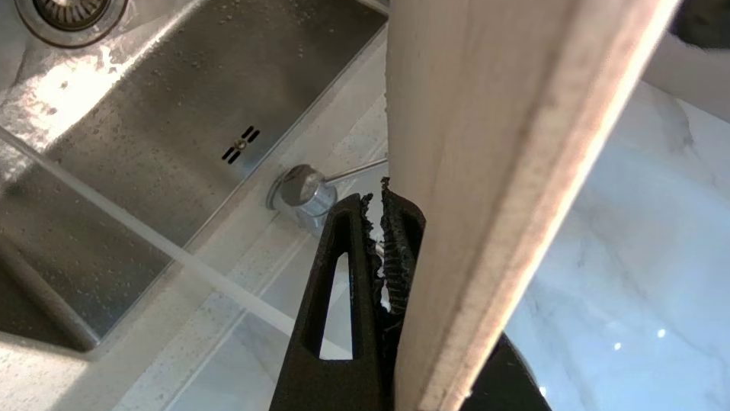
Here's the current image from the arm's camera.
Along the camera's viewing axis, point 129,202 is 49.0 centimeters out.
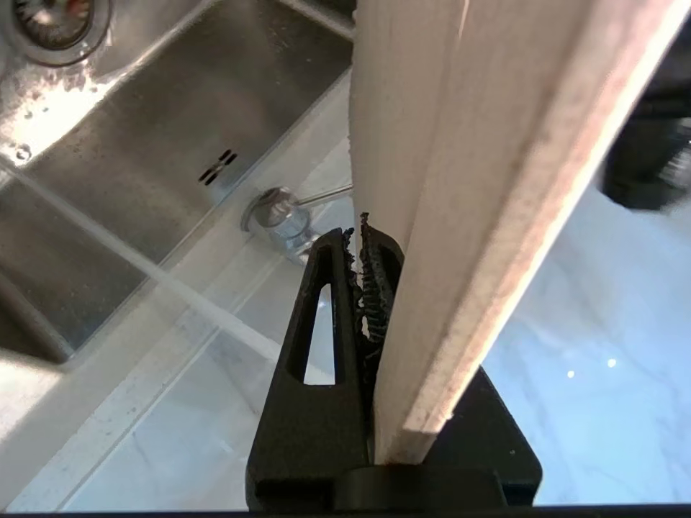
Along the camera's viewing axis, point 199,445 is 50.8 centimeters out.
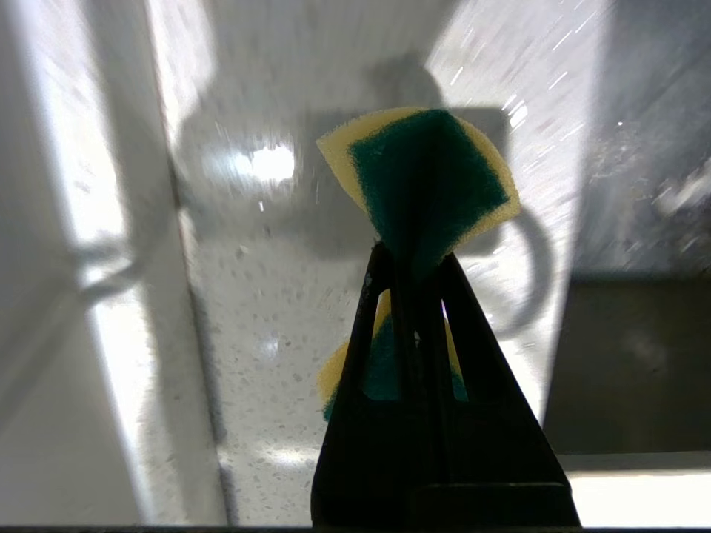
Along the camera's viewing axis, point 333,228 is 17.9 centimeters out.
